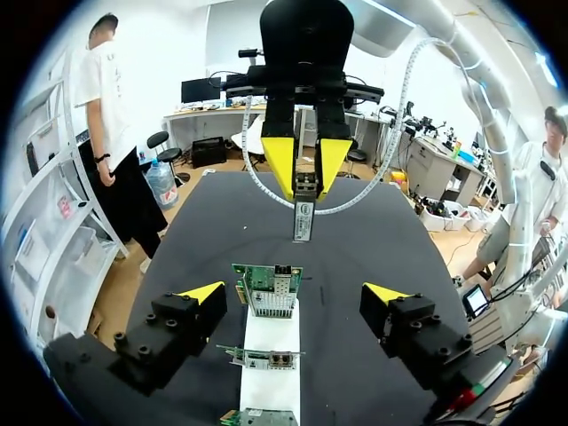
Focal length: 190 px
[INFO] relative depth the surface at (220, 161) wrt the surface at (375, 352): 2144mm
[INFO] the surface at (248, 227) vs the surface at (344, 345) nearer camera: the surface at (344, 345)
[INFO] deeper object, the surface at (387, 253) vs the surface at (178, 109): the surface at (178, 109)
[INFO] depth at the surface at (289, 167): 147mm
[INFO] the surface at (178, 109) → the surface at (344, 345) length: 3067mm
